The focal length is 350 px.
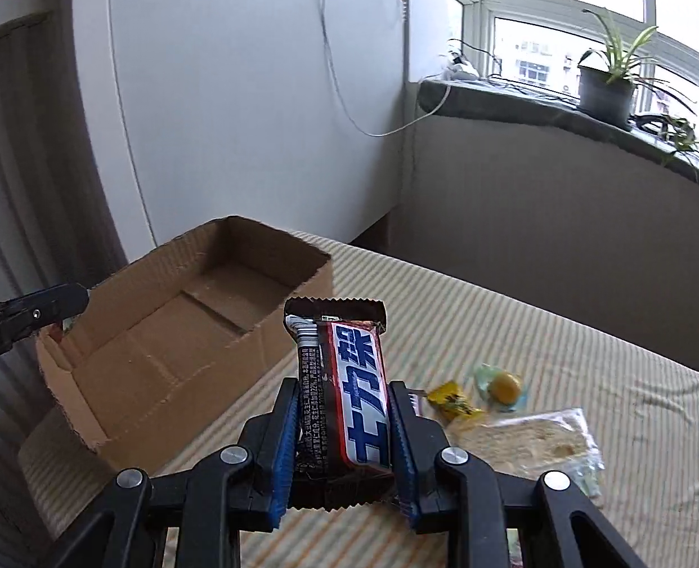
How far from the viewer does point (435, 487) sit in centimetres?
6.6

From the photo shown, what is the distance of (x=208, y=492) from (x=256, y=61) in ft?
1.454

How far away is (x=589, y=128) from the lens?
50.7 centimetres

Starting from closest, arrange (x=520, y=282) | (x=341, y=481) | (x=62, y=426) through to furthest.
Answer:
(x=341, y=481)
(x=62, y=426)
(x=520, y=282)

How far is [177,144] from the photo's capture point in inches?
12.27

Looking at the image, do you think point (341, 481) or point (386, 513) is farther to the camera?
point (386, 513)

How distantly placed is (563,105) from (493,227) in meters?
0.333

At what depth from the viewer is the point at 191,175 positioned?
0.344 m

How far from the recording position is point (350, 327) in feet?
0.413

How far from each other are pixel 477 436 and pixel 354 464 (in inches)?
5.49

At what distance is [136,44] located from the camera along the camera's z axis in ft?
0.718

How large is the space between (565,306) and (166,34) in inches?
34.79

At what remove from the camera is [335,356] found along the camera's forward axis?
0.114 m

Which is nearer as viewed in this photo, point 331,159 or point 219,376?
point 219,376

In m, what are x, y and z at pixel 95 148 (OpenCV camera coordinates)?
(-0.221, -0.123, 0.227)

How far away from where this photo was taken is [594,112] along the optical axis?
1.751 feet

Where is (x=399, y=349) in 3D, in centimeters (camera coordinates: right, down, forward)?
(4.5, 5.9, 30.5)

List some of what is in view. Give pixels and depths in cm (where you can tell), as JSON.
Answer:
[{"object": "yellow packet", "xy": [453, 399], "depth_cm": 25.1}, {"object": "yellow candy", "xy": [502, 387], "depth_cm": 25.4}, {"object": "cardboard box", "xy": [157, 391]}, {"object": "bed", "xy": [647, 453]}]
